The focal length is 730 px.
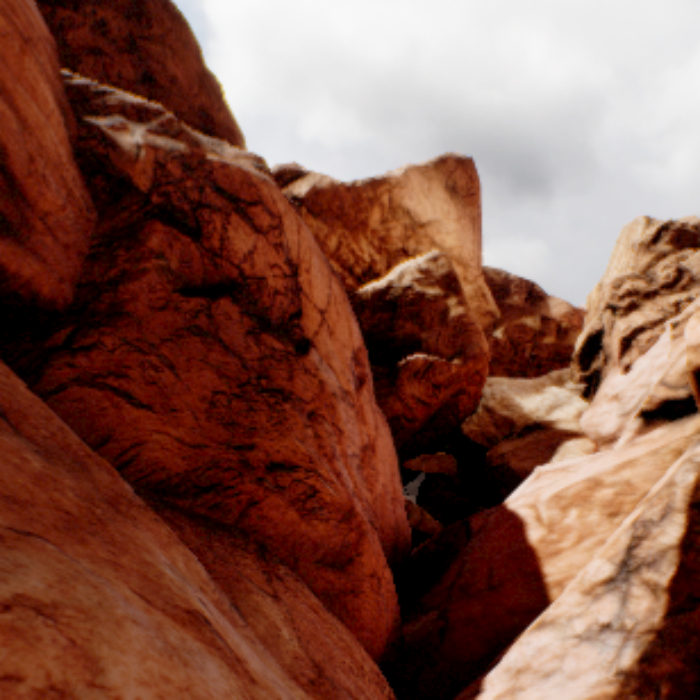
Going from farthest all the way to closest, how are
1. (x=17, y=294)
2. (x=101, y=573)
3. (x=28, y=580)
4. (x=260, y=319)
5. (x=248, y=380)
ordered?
(x=260, y=319), (x=248, y=380), (x=17, y=294), (x=101, y=573), (x=28, y=580)

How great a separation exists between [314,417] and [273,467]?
10.7 ft

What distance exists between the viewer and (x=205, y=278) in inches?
795

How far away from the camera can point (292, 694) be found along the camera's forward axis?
324 inches

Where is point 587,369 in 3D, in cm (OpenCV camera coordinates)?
(1552, 150, 4736)

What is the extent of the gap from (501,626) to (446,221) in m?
45.5

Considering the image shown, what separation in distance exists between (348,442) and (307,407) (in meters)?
2.07

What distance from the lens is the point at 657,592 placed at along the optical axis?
40.9ft

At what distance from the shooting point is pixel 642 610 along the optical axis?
485 inches

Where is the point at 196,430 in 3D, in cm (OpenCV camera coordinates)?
(-315, 175, 1511)

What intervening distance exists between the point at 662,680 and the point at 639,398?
94.7 ft

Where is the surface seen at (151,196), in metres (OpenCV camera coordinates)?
(-5.15, -3.80, 20.28)

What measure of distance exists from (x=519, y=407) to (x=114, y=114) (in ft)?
103

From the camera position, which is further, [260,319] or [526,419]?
[526,419]

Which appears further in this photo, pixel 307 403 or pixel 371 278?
pixel 371 278

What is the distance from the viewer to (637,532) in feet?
44.4

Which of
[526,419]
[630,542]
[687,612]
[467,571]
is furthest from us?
[526,419]

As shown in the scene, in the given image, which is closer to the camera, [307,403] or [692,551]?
[692,551]

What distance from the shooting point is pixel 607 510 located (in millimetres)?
18204

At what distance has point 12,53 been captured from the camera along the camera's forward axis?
17673mm

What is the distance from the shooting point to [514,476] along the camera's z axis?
1537 inches

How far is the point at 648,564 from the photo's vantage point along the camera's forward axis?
12872 mm

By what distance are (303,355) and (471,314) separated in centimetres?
2324
